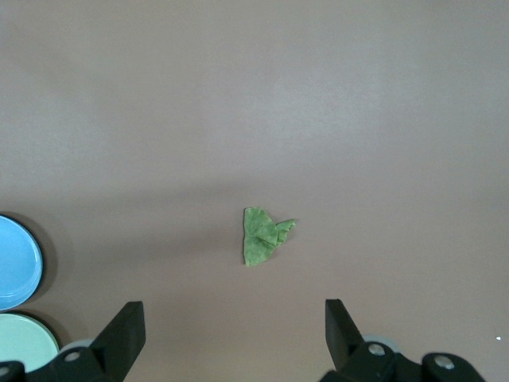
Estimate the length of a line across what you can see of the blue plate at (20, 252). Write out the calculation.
Actual size ≈ 15.7 cm
Opposite edges: (21, 225), (21, 303)
Size in the image = 303 - 225 = 78 px
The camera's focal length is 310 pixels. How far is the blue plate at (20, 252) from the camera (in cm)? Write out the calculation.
Distance = focal length × actual size / size in the image = 310 × 15.7 / 78 = 62.4 cm
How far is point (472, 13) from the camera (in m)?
0.550
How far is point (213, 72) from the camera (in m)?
0.568
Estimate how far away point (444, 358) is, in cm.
9.6
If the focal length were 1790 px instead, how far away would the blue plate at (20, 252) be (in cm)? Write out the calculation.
Distance = focal length × actual size / size in the image = 1790 × 15.7 / 78 = 360.3 cm
